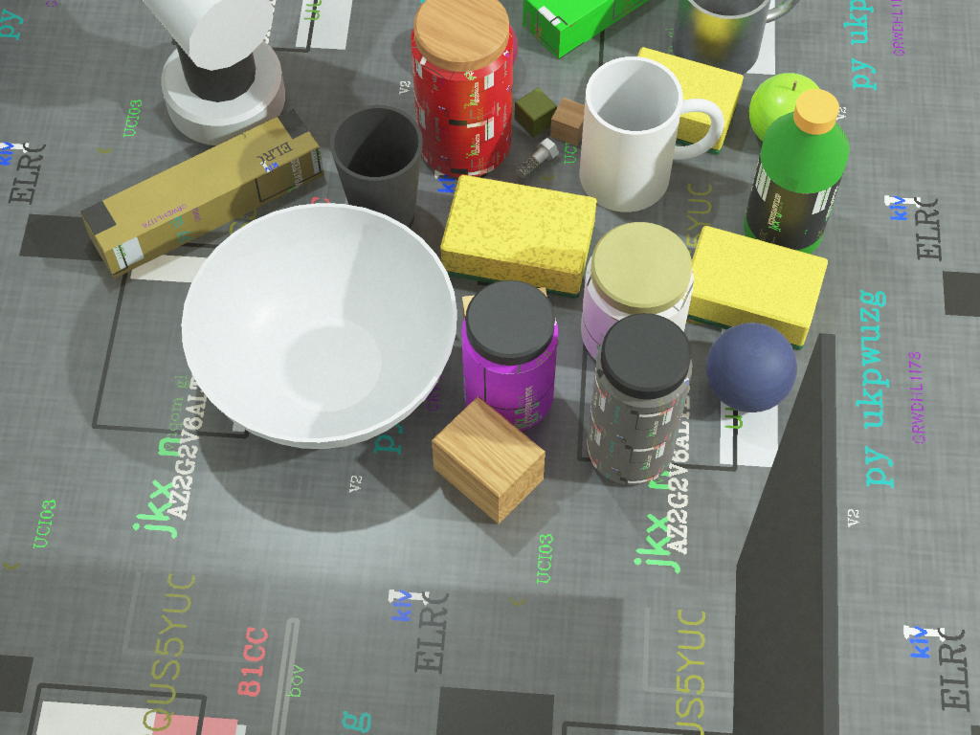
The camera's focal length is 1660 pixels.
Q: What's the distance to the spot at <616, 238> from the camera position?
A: 1.18 m
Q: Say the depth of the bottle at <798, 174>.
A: 1.19 m
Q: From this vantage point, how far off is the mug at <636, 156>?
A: 1.24 m
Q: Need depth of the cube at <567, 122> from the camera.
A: 1.32 m
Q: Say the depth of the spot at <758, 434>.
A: 1.21 m
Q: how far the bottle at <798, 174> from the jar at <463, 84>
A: 0.25 m
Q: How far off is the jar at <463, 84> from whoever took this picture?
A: 1.21 m
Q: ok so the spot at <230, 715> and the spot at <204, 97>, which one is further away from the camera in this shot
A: The spot at <204, 97>
